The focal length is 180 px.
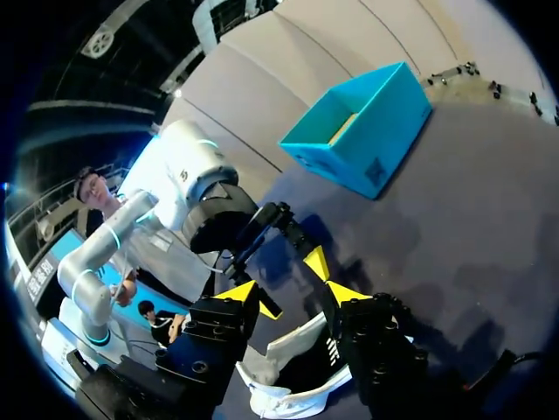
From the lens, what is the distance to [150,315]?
138.0 centimetres

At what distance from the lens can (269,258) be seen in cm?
51.9

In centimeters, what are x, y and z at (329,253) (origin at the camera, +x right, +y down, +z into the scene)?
(7.4, 7.5, 35.3)

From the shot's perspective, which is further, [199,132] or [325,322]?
[199,132]

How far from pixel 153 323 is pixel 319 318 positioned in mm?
2314

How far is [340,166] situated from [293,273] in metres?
0.25

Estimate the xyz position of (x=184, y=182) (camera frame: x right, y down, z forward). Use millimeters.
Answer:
(-155, -47, 230)

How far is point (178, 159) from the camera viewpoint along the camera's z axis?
0.24 m

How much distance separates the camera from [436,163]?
0.25 meters

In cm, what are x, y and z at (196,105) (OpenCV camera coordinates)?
(-93.1, -106.1, 137.4)

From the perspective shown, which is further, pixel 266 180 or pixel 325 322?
pixel 266 180

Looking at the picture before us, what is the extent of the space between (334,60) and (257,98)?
3.338 feet

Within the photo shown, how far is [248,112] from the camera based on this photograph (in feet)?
4.89

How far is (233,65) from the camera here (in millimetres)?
1198

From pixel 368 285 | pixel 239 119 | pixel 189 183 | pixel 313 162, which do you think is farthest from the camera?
pixel 239 119

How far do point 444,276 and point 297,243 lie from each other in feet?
0.64

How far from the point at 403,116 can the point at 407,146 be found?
64 millimetres

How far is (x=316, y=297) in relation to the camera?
1.029 ft

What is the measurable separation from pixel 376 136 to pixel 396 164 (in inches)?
3.08

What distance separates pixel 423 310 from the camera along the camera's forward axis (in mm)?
163

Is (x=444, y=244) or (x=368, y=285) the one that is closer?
(x=444, y=244)

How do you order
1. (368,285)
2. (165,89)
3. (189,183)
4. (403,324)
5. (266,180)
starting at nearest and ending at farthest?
(403,324) < (189,183) < (368,285) < (266,180) < (165,89)

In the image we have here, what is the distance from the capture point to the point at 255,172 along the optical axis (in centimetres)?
184.7
